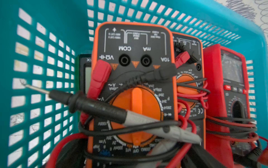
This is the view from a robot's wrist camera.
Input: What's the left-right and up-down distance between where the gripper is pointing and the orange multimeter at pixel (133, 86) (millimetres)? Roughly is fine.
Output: right: 1 mm, up: 51 mm
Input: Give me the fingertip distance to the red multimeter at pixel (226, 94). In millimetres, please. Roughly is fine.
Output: 145 mm
